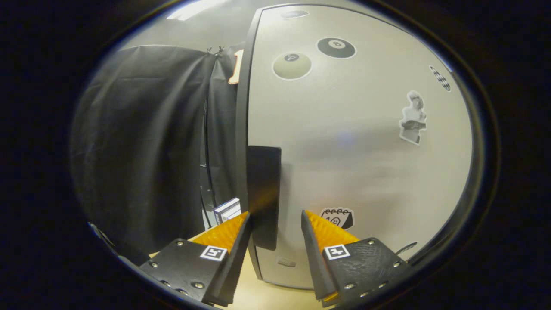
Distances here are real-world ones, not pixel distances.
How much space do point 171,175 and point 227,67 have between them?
864mm

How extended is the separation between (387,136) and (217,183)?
95.4cm

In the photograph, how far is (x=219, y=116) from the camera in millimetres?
794

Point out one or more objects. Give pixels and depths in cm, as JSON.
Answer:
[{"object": "pale cabinet door", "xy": [357, 150], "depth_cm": 10.7}]

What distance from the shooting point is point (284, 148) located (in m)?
0.127

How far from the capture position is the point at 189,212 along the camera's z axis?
1.946 feet

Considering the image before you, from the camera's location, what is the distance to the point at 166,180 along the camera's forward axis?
490 millimetres

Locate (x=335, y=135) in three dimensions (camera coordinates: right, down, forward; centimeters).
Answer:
(4.9, -2.4, 11.1)

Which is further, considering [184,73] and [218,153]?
[218,153]

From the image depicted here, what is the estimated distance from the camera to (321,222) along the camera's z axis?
0.361ft

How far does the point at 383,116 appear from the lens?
0.304 ft

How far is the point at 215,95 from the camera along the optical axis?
0.746m

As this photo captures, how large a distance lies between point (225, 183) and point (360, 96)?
3.065 ft

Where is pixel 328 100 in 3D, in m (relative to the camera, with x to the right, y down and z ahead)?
(0.044, -0.060, 0.107)

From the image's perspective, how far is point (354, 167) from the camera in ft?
0.362

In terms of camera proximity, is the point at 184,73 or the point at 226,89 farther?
the point at 226,89

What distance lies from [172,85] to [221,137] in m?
0.494

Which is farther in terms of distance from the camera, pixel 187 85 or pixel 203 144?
pixel 203 144
